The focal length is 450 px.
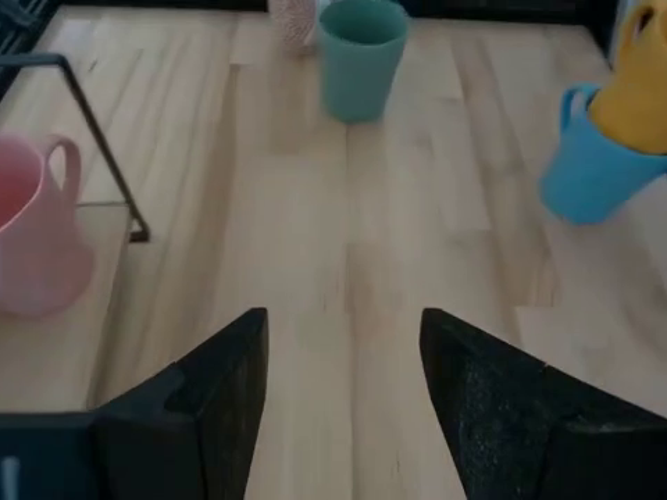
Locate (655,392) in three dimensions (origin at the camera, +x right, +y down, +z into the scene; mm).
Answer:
(247, 110, 353)

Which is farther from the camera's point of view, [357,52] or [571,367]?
[357,52]

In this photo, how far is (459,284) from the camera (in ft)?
1.295

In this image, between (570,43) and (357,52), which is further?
(570,43)

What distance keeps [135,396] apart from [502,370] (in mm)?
57

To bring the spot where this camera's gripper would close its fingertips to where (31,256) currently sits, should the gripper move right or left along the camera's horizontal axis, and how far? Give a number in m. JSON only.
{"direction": "left", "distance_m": 0.182}

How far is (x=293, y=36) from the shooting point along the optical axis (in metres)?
0.549

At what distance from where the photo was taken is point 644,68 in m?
0.318

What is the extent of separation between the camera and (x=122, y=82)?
1.695 ft

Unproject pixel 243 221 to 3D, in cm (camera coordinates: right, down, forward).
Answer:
(-8.4, -2.6, 41.6)

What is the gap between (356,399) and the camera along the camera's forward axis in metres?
0.333

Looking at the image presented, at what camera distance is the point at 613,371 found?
36.0 cm

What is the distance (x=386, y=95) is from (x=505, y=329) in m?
0.270

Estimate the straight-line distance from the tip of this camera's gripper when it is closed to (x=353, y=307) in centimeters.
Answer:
26.7

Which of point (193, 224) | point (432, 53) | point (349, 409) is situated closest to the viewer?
point (349, 409)

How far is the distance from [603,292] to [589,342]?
0.178 ft

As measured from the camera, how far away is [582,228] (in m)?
0.439

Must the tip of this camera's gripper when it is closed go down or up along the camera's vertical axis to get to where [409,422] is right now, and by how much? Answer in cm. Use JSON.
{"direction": "down", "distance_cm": 10.5}

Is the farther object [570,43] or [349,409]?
[570,43]

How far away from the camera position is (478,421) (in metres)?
0.080

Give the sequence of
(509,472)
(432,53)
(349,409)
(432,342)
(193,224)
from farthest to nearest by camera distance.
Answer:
(432,53) → (193,224) → (349,409) → (432,342) → (509,472)

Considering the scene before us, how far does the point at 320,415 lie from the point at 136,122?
14.39 inches

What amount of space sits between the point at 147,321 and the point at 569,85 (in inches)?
21.68

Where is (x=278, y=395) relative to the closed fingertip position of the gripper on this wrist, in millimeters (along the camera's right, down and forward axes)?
(-46, 87, 220)

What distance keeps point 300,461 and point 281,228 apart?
20.0cm

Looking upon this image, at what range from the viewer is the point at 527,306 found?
387 mm

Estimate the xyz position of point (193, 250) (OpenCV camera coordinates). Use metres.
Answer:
(-0.124, 0.001, 0.394)
